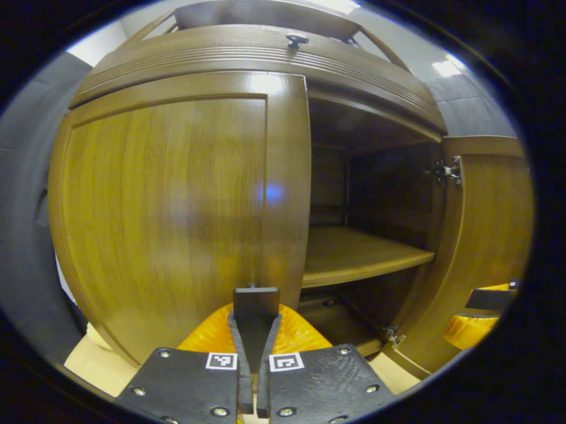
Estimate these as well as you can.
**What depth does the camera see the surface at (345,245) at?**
13.6 inches

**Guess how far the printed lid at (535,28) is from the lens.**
I can't spot any printed lid.

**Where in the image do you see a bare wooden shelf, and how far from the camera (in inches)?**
(359,253), 11.7 inches

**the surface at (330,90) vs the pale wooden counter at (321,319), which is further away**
I can't answer that: there isn't a pale wooden counter in the photo.

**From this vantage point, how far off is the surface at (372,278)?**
18.3 inches

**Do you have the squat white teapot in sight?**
no

